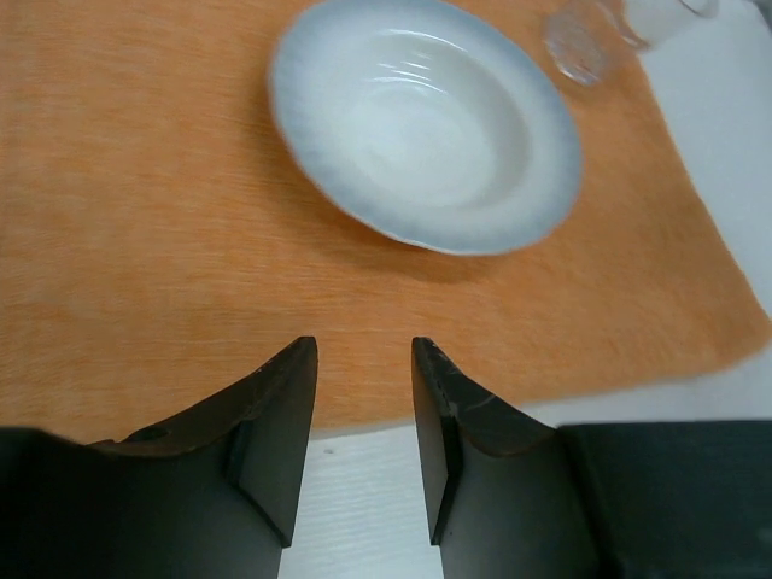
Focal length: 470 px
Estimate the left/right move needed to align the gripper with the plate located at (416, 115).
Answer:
It's 23 mm to the right.
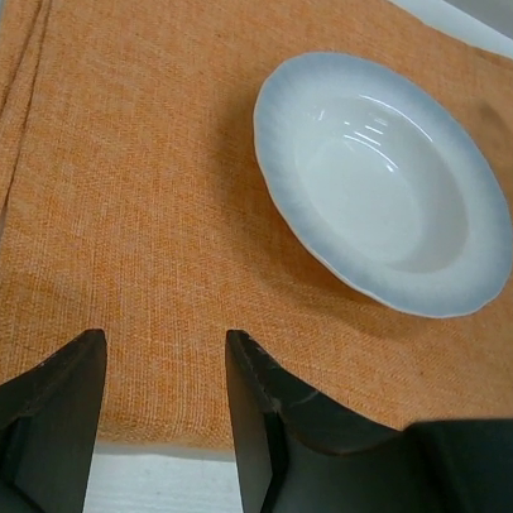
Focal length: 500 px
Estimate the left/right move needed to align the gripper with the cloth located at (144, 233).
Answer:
It's 17 mm to the left.
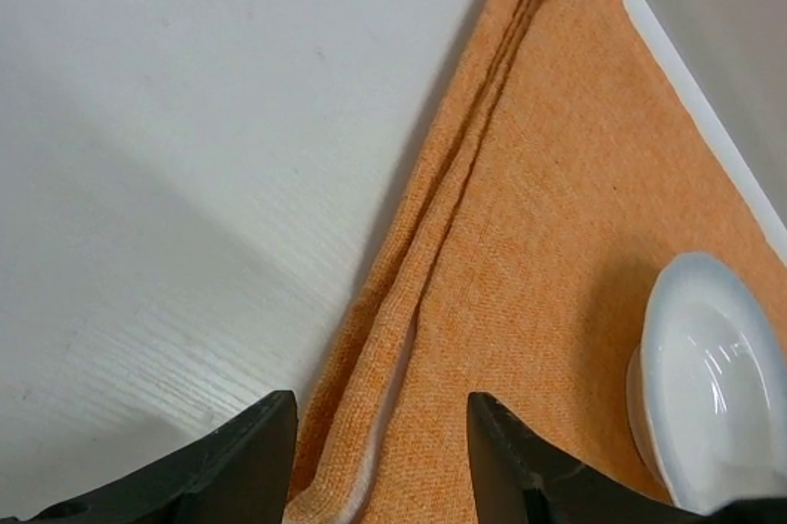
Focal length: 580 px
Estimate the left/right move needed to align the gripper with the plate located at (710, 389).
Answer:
It's 195 mm to the right.
